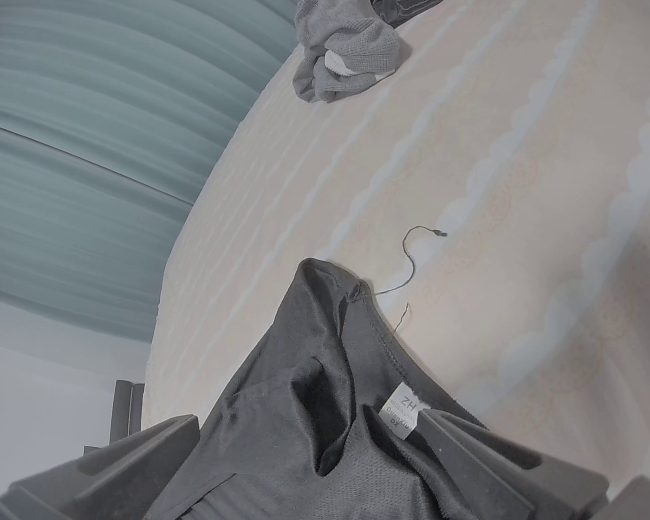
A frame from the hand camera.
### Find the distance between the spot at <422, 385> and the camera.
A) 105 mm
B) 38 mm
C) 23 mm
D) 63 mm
A)

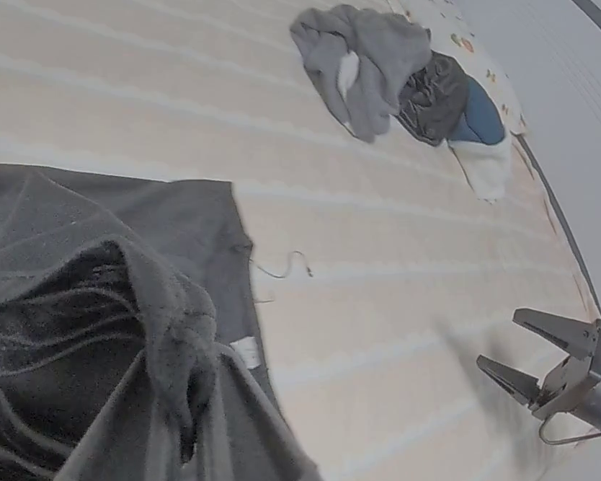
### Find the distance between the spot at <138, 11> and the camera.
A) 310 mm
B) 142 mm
A)

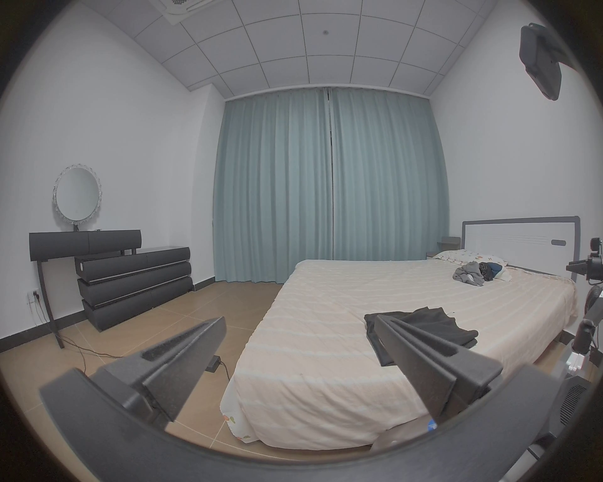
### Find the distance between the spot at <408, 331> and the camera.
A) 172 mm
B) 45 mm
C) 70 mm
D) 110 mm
C)

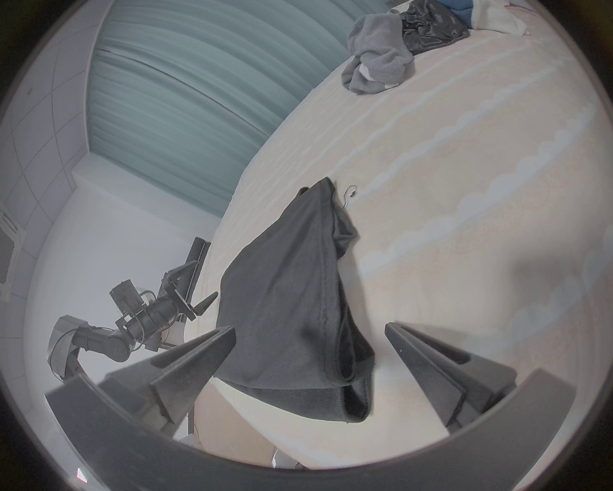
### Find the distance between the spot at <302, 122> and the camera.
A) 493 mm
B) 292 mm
A)

